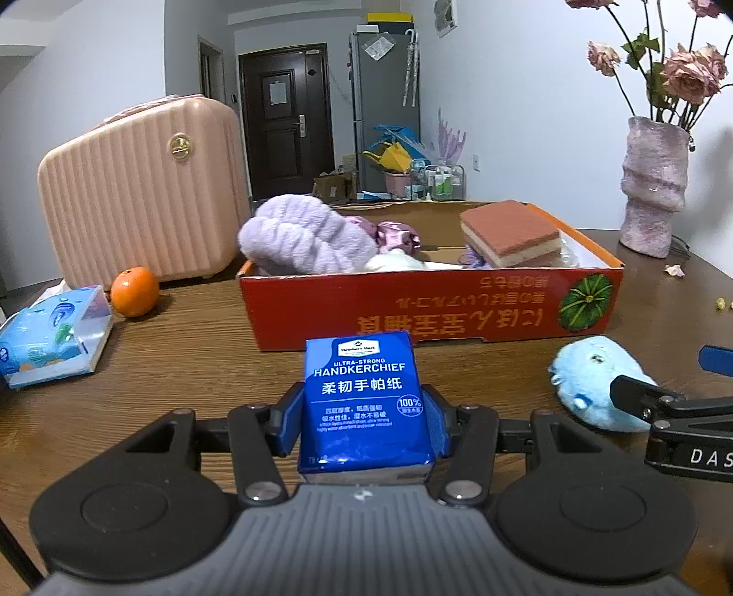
Along the viewing direction, how far away is the point at [409, 39]? 225.2 cm
How far off is the point at [378, 437] from whoever took this picture? 12.5 cm
Depth-wise, which is further back, the point at [410, 354] or the point at [544, 416]? the point at [410, 354]
depth of the point at [107, 243] 36.1 cm
Need depth of the point at [500, 475] from the camera. 16.8 cm
Q: distance between the point at [378, 437] and the point at [500, 475]? 9.5 cm
